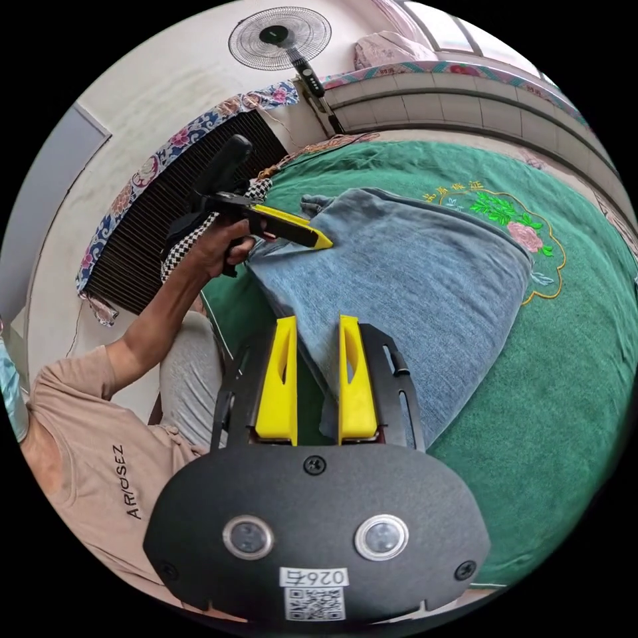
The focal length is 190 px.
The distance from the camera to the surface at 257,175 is 92.4 centimetres.
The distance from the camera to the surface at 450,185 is 28.4 centimetres.
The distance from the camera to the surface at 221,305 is 43.5 centimetres.
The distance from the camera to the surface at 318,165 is 60.0 centimetres.
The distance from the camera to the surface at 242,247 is 23.5 centimetres.
